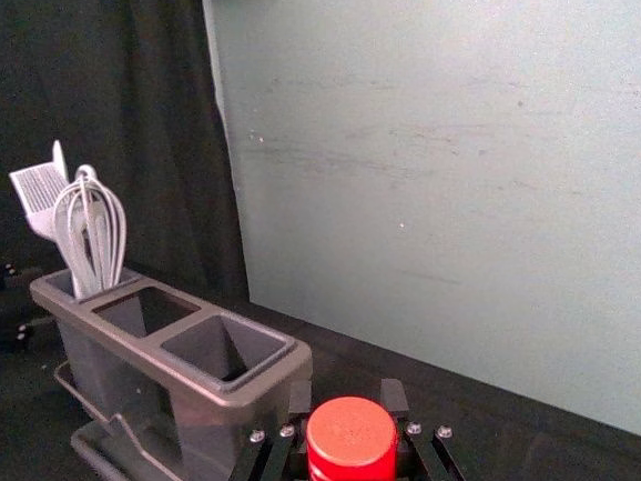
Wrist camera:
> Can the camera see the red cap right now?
yes
